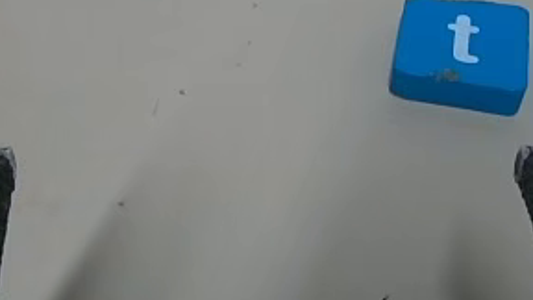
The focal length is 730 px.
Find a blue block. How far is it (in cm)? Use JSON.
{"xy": [459, 56], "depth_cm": 17.1}
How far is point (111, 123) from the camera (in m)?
0.179
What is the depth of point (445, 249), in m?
0.148
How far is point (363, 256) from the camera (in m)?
0.149
